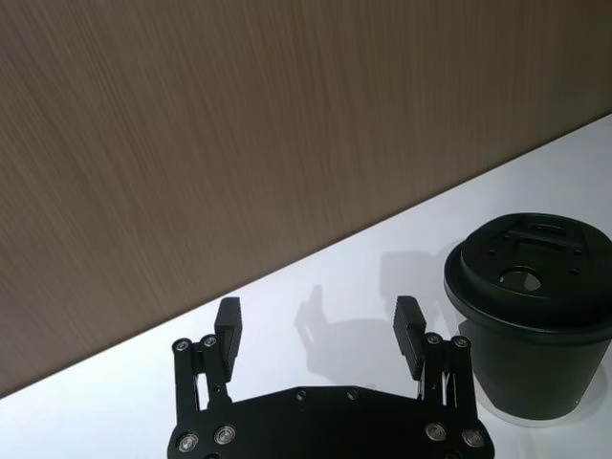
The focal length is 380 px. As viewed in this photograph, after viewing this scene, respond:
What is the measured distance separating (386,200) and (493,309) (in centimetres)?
28.7

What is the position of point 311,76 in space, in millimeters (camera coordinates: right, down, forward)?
(6, -145, 352)

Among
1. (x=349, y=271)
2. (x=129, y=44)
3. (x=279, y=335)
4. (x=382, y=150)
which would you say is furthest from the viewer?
(x=382, y=150)

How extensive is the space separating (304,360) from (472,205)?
10.90 inches

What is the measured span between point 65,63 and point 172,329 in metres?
0.242

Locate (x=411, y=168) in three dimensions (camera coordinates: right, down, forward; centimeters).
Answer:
(12.9, -7.5, 45.3)

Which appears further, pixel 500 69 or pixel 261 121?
pixel 500 69

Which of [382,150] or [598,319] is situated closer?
[598,319]

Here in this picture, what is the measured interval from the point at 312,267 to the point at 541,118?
1.308 feet

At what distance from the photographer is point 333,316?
1.101 feet

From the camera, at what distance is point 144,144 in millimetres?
312

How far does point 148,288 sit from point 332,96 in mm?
259

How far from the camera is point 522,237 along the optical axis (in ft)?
0.669

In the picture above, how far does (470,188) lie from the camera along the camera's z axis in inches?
18.69

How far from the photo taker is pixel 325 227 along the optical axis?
16.94 inches

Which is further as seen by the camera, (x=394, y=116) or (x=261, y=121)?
(x=394, y=116)

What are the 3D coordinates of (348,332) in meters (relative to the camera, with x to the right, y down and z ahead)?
(0.037, 0.085, 0.317)

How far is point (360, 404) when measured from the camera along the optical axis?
4.33 inches

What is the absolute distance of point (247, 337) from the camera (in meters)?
0.338

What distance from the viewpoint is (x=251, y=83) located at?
33.1 centimetres

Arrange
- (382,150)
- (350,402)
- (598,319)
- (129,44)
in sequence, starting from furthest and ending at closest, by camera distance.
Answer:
1. (382,150)
2. (129,44)
3. (598,319)
4. (350,402)

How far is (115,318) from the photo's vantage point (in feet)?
1.180

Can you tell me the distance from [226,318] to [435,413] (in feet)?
0.295
